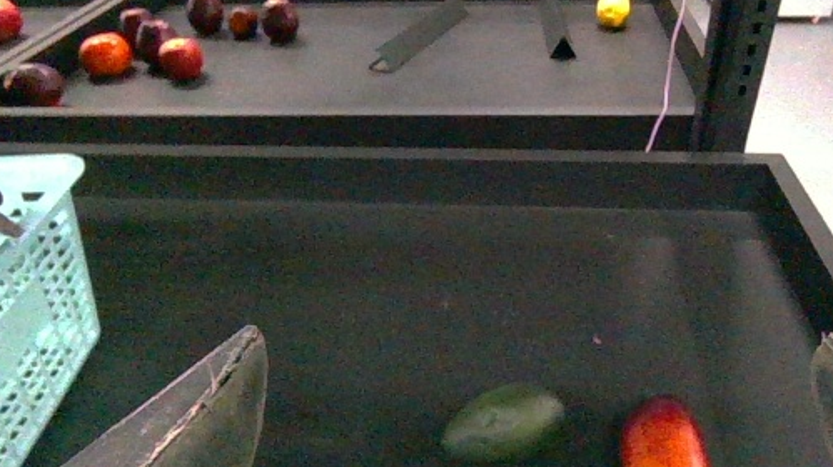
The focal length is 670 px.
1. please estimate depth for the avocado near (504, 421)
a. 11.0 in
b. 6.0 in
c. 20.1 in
c
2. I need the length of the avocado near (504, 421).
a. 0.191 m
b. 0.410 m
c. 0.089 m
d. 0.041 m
c
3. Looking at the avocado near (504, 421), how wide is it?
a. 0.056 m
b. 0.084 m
a
